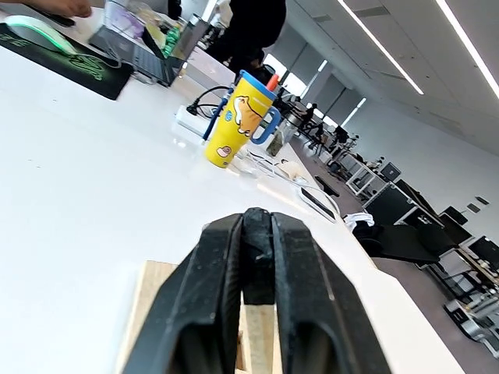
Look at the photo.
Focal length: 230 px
- how long the yellow mug is? [cm]
- About 20.4 centimeters
